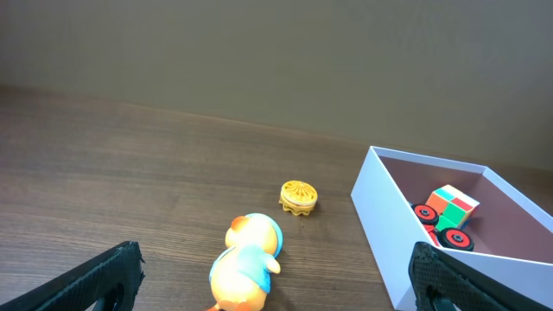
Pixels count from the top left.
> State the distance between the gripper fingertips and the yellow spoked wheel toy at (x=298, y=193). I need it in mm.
291 millimeters
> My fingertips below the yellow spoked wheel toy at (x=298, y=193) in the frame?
Yes
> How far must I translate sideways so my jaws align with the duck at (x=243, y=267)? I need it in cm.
Left 2.7 centimeters
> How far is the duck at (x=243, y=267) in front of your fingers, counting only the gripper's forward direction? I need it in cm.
9.9 centimeters
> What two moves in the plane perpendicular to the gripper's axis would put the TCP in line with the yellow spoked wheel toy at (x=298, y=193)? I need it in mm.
Right 30 millimeters and down 143 millimeters
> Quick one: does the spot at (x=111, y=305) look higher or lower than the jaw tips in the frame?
Lower
